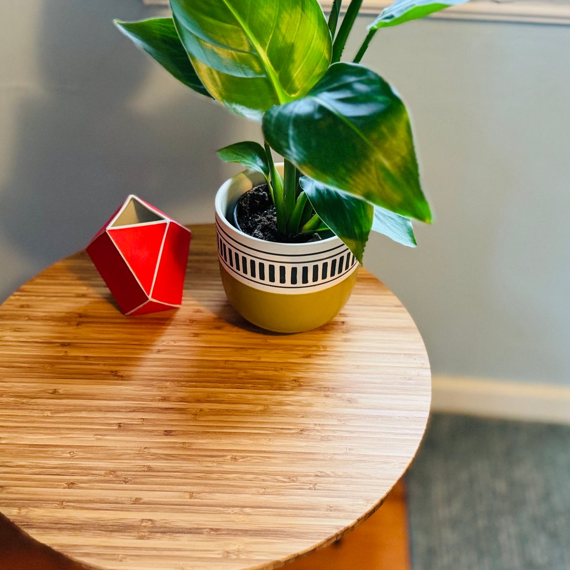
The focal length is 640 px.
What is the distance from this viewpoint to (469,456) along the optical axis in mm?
1260

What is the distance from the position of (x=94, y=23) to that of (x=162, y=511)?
2.25 ft

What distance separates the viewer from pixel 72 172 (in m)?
1.06

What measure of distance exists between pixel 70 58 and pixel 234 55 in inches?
18.5

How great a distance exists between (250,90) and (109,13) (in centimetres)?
42

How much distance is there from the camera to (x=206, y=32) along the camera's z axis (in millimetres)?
567

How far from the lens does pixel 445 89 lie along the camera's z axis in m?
0.95

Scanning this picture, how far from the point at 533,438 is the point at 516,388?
0.11 meters

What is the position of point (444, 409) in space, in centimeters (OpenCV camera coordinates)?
(33, 26, 134)

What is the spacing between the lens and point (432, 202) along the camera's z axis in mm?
1067

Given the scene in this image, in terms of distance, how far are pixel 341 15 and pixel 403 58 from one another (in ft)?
0.38

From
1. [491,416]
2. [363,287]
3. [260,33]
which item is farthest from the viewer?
[491,416]

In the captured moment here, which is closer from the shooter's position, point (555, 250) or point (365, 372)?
point (365, 372)

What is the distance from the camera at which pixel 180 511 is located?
591 millimetres

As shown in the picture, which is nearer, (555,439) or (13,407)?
(13,407)

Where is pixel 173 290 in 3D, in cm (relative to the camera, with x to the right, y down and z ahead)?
(-14, 1, 79)

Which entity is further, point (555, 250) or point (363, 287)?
point (555, 250)

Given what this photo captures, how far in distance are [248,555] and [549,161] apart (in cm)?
76

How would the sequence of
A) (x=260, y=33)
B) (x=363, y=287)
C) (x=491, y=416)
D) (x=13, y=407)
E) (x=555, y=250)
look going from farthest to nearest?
(x=491, y=416) → (x=555, y=250) → (x=363, y=287) → (x=13, y=407) → (x=260, y=33)

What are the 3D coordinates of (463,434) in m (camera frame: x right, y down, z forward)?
(0.36, 0.30, 1.30)

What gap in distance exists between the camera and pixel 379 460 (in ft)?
2.11

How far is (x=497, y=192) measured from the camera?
1.05m

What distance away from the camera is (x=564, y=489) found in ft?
3.98
